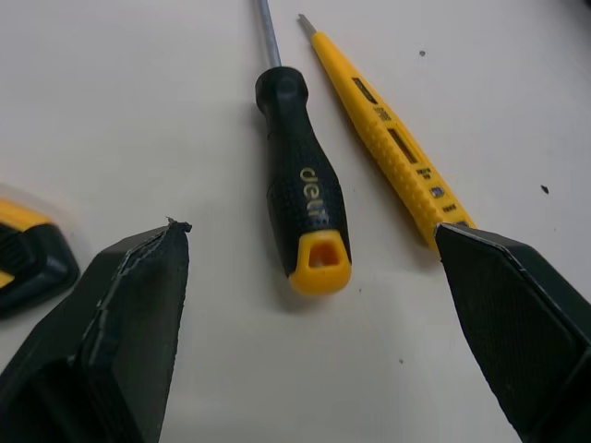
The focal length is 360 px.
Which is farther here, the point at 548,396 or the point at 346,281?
the point at 346,281

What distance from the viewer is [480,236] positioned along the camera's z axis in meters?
0.080

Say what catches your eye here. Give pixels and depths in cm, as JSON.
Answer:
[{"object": "black-handled screwdriver", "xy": [301, 199], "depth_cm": 12.3}, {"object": "yellow tester pen", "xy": [392, 148], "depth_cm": 14.1}]

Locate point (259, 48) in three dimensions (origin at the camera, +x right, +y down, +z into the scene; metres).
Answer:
(-0.016, -0.076, 0.161)

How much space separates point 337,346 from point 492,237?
60mm

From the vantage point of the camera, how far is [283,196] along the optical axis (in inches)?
4.93

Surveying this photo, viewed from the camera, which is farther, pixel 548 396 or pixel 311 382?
pixel 311 382

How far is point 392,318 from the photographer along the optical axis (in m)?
0.119

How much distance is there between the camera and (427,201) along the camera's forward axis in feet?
0.430

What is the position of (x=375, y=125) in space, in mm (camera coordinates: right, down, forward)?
(32, -38, 145)

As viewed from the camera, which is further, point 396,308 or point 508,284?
point 396,308

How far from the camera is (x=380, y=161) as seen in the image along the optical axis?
0.145m

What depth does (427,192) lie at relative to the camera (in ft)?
0.434

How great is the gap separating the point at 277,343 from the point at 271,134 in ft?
0.251

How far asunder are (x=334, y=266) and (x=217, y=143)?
0.066m

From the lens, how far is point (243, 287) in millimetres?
120

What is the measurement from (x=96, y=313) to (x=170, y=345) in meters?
0.028

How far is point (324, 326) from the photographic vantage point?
11.7 cm
